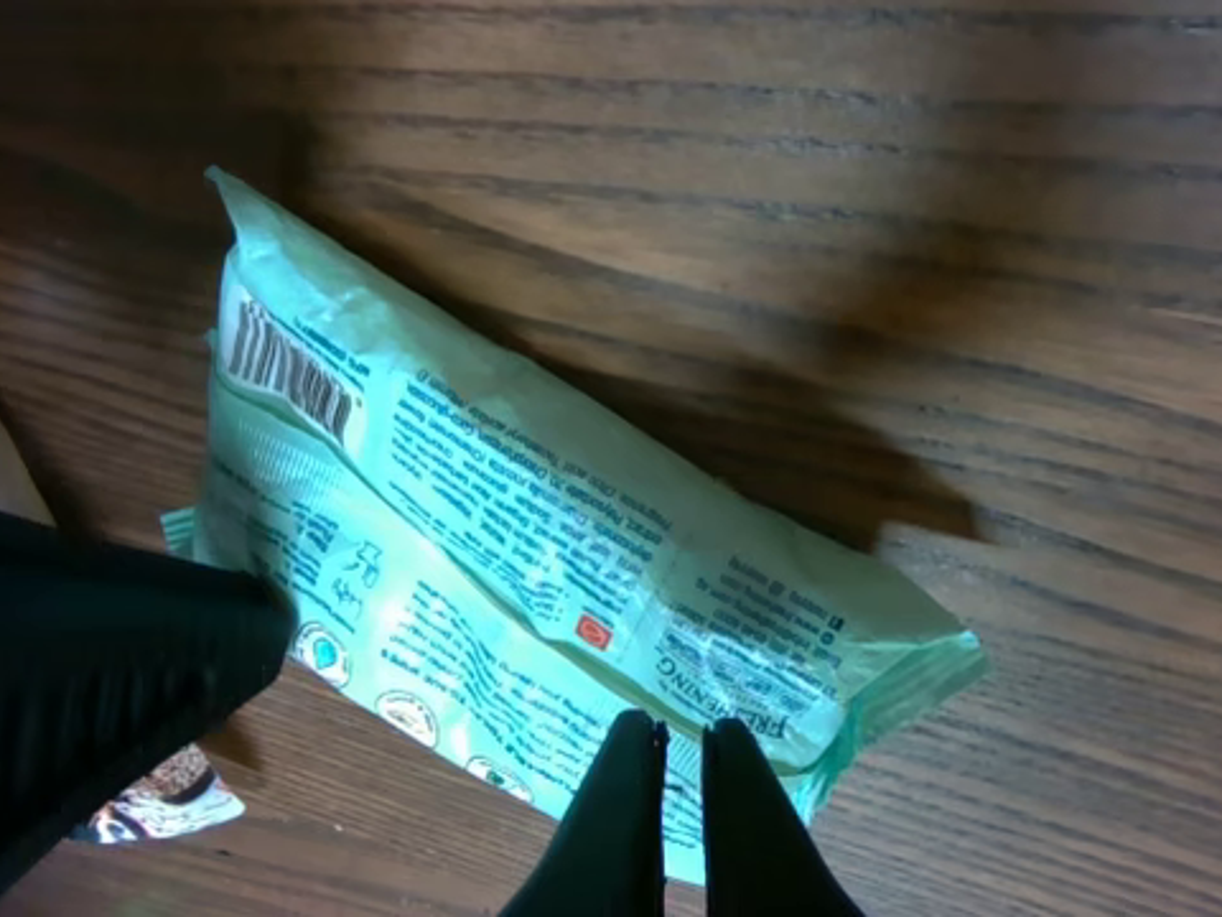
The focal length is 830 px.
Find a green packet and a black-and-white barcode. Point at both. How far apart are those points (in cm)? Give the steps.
Green packet: pixel (538, 584), depth ~ 11.7 cm
Black-and-white barcode: pixel (271, 360), depth ~ 12.1 cm
Difference in the image plane ~ 5.2 cm
Depth difference = 12.1 - 11.7 = 0.4 cm
Distance = sqrt(difference in the image plane**2 + depth difference**2) = sqrt(5.2**2 + 0.4**2) = 5.2 cm
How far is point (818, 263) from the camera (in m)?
0.111
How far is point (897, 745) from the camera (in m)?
0.144
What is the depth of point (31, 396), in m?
0.165
